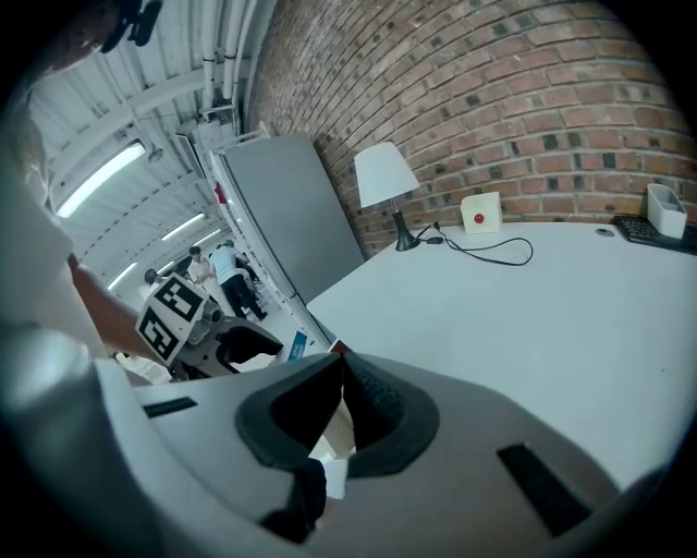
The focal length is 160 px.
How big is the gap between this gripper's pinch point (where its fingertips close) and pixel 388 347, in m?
0.182

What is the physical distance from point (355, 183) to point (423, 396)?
98.5 cm

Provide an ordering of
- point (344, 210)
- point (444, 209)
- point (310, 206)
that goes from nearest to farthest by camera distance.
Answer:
point (444, 209)
point (310, 206)
point (344, 210)

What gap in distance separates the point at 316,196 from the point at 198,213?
435.3 cm

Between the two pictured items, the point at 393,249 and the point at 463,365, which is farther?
the point at 393,249

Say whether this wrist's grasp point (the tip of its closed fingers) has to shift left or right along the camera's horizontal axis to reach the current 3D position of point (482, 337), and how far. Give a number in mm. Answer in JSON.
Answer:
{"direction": "right", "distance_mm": 200}

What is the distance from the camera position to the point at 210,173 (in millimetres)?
975

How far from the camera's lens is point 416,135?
0.486m

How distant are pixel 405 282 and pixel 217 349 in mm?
397

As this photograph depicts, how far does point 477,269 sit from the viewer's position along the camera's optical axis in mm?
311

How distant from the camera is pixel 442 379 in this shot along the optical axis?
6.2 cm

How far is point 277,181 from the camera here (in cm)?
75.1

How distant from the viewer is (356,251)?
106.0 centimetres

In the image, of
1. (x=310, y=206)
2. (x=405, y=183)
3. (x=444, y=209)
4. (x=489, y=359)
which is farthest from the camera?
(x=310, y=206)

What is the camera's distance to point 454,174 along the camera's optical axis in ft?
1.563

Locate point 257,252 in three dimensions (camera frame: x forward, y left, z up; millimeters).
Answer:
(847, 497, 118)

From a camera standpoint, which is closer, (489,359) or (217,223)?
(489,359)

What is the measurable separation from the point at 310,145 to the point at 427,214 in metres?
0.769

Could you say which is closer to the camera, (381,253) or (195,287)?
(195,287)

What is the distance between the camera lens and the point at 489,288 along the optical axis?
0.253 metres

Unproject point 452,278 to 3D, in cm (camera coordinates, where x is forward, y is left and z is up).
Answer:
(33.0, -23.2, -1.1)

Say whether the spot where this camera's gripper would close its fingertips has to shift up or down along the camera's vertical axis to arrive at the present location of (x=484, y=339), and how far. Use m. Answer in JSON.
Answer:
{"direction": "down", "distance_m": 0.040}

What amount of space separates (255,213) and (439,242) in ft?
2.614

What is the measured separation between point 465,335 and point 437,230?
0.518 meters

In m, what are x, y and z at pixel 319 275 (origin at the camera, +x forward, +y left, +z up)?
(0.926, 0.157, -0.009)

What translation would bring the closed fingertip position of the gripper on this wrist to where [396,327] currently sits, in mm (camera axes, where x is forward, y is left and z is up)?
(181, -98, -45)

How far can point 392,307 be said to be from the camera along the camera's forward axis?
1.117 feet
